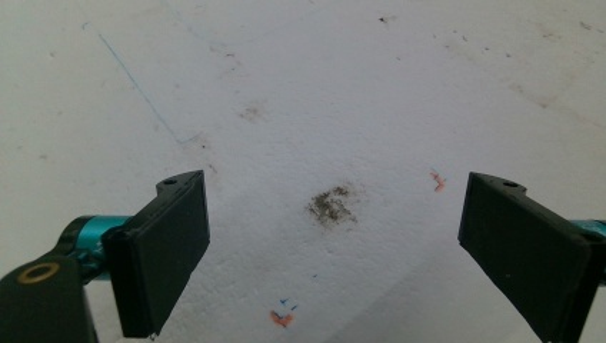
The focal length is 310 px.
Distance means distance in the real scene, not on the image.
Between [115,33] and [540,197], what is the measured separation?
0.929ft

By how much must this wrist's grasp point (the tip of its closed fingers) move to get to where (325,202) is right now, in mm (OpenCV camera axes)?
(1, 7, 37)

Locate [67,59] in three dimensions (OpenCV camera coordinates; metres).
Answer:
(-0.157, -0.075, 0.205)

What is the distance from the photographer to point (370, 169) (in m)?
0.160

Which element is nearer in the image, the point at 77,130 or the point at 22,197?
the point at 22,197

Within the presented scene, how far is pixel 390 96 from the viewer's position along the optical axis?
0.188 meters

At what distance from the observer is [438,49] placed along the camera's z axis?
0.694ft

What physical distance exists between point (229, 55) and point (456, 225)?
0.171m

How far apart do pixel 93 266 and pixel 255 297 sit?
72mm

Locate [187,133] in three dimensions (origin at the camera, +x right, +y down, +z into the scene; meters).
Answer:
(-0.064, -0.021, 0.172)

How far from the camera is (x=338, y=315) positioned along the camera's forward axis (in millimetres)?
125

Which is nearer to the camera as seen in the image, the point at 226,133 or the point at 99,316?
the point at 99,316

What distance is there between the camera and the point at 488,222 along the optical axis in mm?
88

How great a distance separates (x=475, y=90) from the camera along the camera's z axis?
0.191 metres

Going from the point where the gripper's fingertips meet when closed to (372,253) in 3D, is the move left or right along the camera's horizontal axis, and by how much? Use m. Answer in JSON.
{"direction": "right", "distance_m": 0.021}

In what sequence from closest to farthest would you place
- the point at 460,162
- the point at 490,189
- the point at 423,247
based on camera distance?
the point at 490,189 → the point at 423,247 → the point at 460,162

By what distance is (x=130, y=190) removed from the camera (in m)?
0.154

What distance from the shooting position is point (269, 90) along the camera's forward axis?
0.190 m

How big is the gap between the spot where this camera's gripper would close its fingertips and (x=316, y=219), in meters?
0.036

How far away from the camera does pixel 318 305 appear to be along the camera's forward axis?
12.6 centimetres

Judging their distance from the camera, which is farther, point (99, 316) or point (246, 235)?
point (246, 235)

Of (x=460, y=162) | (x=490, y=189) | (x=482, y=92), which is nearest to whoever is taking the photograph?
(x=490, y=189)

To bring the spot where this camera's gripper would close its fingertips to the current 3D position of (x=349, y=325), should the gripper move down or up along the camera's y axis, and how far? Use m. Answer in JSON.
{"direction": "down", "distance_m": 0.054}

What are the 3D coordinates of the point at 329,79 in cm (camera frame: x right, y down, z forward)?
(1.6, -5.8, 19.5)

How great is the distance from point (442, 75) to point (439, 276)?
12.9 cm

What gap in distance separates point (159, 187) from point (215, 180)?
0.068 m
